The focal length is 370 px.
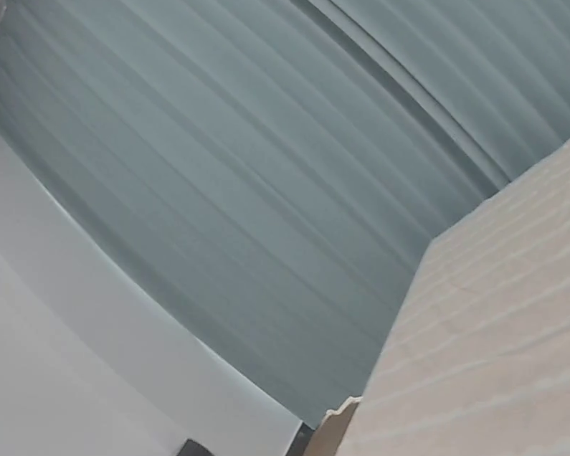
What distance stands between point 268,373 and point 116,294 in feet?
2.964

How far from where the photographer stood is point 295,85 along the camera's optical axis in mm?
1282

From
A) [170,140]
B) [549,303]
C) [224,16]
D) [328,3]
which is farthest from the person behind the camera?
[170,140]

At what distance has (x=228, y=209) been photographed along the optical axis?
1.619 metres

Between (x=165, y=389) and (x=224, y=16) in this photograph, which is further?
(x=165, y=389)

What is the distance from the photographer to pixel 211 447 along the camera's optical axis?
164.7cm

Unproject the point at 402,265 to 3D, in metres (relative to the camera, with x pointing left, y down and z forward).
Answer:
(-0.437, 0.134, 1.352)

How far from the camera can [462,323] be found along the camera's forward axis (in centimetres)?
51.8

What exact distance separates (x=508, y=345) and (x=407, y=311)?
43.5 centimetres

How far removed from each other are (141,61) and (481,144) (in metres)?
1.340

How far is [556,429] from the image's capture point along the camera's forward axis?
21.3cm

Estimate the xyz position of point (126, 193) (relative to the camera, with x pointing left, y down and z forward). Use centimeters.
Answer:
(76.2, -18.3, 184.2)

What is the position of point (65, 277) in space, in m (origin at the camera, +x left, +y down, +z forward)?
(1.140, 0.201, 1.878)

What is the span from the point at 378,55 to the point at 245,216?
81.7 cm

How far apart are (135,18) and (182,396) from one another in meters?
1.666

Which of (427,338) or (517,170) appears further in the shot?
(517,170)

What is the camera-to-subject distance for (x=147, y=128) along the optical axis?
1.650 m

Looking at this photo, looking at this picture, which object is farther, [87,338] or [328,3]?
[87,338]

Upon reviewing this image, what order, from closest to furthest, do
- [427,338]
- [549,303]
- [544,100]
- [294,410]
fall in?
[549,303]
[427,338]
[544,100]
[294,410]

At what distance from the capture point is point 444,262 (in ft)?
2.713

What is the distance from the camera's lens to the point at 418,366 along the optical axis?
532 mm

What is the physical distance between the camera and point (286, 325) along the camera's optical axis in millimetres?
1727

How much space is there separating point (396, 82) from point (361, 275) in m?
0.729
